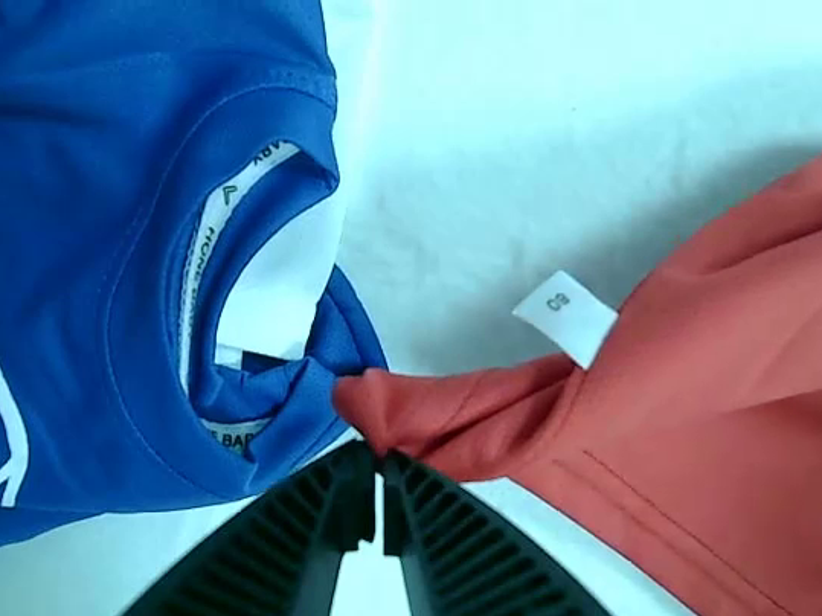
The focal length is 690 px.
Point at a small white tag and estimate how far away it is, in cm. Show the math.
Position in the image: (580, 320)
Edges: (551, 339), (588, 290)
Span in the image = sqrt((588 - 551)**2 + (339 - 290)**2) = 61 px
Physical span ~ 1.5 cm
Depth = focal length * physical span / span in the image = 690 * 1.5 / 61 = 17.0 cm
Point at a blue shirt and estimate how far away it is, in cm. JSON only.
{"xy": [87, 125], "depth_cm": 16.5}
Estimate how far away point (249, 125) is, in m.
0.159
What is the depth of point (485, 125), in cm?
19.3
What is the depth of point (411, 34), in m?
0.188
